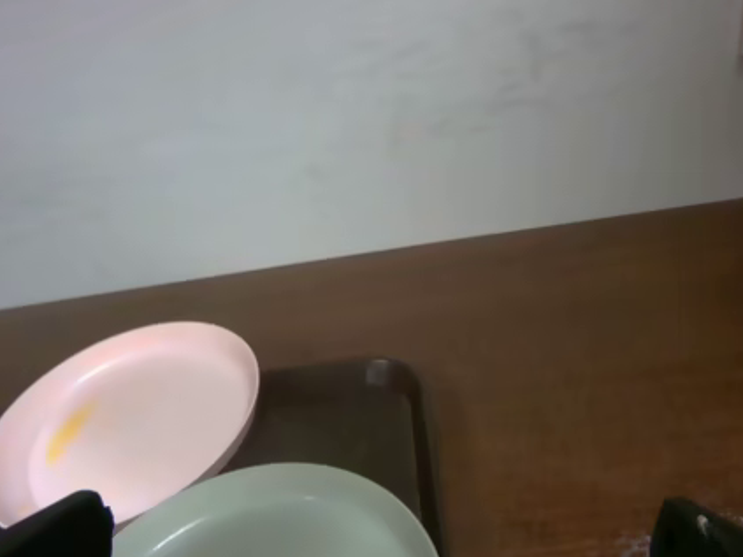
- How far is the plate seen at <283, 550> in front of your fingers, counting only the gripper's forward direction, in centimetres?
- Still 14.4 centimetres.
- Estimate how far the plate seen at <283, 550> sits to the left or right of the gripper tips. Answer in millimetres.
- Approximately 49 millimetres left.
